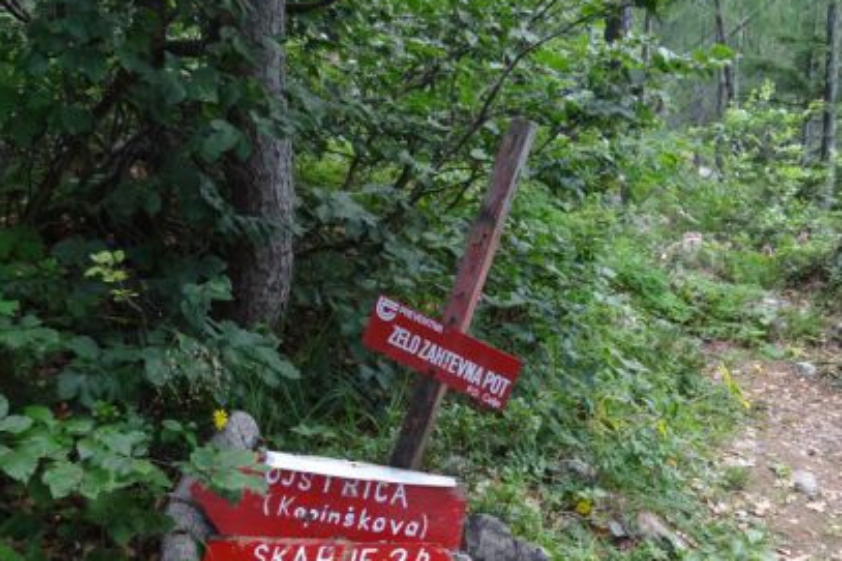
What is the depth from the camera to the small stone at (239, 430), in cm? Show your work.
Edge pixels: (212, 437), (261, 436)
True size across the view ≈ 20.0 cm
Size in pixels = √((261 − 212)² + (437 − 436)²) = 49 px
Focal length ≈ 850 px
Distance from the camera = focal length × true size / size in pixels = 850 × 20.0 / 49 = 346.9 cm
